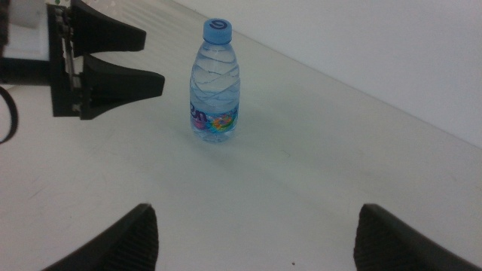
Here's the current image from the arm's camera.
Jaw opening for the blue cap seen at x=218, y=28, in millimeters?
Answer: 31 millimeters
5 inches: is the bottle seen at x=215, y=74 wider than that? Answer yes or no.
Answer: no
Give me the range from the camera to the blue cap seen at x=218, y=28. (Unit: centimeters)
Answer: 37.6 centimeters
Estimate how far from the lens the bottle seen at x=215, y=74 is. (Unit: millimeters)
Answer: 400 millimeters
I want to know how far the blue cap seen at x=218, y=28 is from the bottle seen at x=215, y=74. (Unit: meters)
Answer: 0.052 meters
